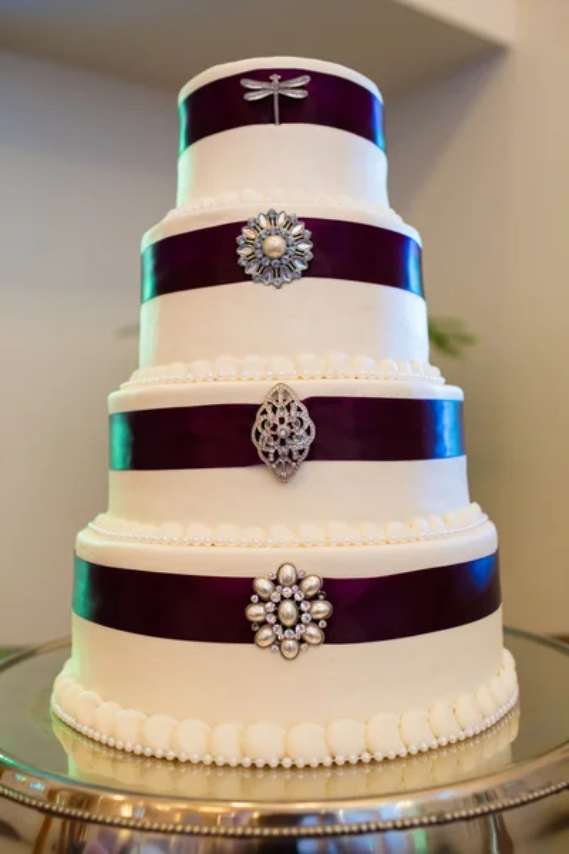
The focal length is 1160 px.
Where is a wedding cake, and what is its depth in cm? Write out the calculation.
Position in the image: (286, 461)
Endpoints: (280, 57), (286, 763)
Apparent size = √((286 - 280)² + (763 - 57)²) = 706 px
True size ≈ 52.2 cm
Depth = focal length · true size / apparent size = 1160 · 52.2 / 706 = 85.8 cm
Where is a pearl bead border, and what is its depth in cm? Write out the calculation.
Position in the image: (307, 769)
Endpoints: (68, 752), (512, 739)
Apparent size = √((512 - 68)² + (752 - 739)²) = 444 px
True size ≈ 31.3 cm
Depth = focal length · true size / apparent size = 1160 · 31.3 / 444 = 81.8 cm
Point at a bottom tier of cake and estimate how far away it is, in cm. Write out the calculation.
Position in the image: (283, 739)
Endpoints: (66, 722), (514, 705)
Apparent size = √((514 - 66)² + (722 - 705)²) = 448 px
True size ≈ 31.2 cm
Depth = focal length · true size / apparent size = 1160 · 31.2 / 448 = 80.8 cm
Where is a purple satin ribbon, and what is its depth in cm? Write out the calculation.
Position in the image: (231, 598)
Endpoints: (73, 602), (500, 598)
Apparent size = √((500 - 73)² + (602 - 598)²) = 427 px
True size ≈ 30.6 cm
Depth = focal length · true size / apparent size = 1160 · 30.6 / 427 = 83.1 cm
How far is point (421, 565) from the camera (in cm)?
83.9
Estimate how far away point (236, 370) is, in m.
0.86
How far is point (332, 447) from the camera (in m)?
0.84
